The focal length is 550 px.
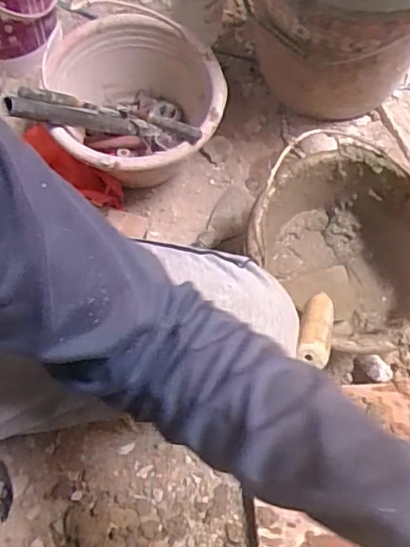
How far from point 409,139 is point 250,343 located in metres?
0.743

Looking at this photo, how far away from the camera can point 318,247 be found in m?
0.789

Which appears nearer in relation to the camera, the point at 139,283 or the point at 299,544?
the point at 139,283

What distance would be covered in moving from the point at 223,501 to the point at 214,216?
1.325ft

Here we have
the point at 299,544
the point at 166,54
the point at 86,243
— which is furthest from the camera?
the point at 166,54

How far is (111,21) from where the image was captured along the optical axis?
788mm

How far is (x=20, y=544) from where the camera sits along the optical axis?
667mm

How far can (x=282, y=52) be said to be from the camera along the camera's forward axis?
80.9cm

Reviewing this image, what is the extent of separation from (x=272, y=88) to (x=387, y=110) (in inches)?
7.85

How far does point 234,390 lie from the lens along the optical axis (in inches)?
11.56

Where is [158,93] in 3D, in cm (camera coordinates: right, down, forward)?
(-7.6, -29.6, 89.6)

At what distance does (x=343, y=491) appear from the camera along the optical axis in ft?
0.803

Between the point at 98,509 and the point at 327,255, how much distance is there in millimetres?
451

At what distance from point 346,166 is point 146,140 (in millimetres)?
304

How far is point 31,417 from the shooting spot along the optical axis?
50.2 centimetres

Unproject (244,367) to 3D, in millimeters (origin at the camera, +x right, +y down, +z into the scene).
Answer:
(21, 51, 305)

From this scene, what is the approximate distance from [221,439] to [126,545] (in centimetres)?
44.7

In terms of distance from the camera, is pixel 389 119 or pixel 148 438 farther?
pixel 389 119

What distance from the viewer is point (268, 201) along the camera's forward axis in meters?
0.695

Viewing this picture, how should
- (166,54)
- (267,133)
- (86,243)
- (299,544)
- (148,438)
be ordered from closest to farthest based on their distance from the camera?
(86,243)
(299,544)
(148,438)
(166,54)
(267,133)

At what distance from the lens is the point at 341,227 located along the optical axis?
0.790 m

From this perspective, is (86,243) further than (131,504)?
No

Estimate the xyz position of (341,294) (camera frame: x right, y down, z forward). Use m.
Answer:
(0.181, 0.028, 0.747)
